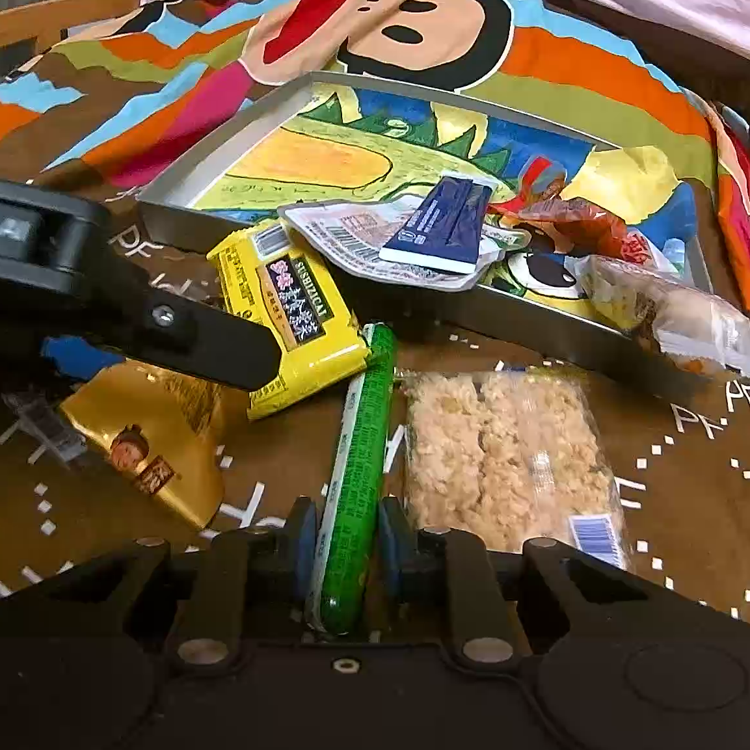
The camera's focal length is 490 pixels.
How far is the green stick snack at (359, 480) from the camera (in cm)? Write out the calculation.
Real size ~ 1.8 cm
Edges: (331, 475), (382, 484)
Size in the image = sqrt((382 - 331)**2 + (484 - 475)**2) = 52 px
Depth = focal length * real size / size in the image = 490 * 1.8 / 52 = 17.0 cm
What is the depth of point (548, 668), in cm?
5.0
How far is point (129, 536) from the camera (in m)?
0.15
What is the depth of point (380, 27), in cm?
42.9
